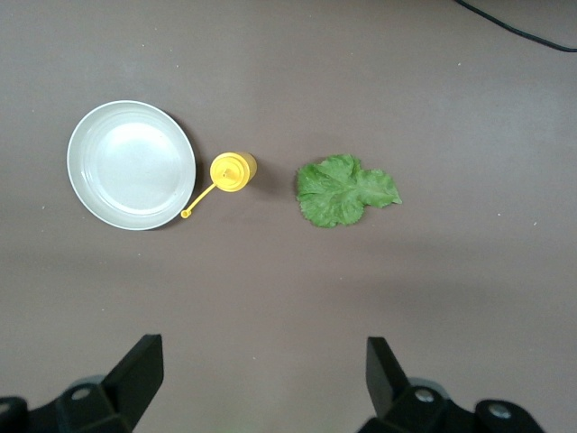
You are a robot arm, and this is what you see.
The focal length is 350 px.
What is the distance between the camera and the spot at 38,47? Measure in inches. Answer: Somewhere near 20.7 inches.
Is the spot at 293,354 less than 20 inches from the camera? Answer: no
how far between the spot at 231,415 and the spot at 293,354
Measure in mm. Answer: Approximately 171 millimeters.
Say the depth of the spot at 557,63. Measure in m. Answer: Its depth is about 0.530 meters.
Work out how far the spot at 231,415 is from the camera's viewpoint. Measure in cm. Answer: That's 64.7 centimeters.
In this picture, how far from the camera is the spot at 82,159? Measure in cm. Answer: Looks like 54.3 centimeters.
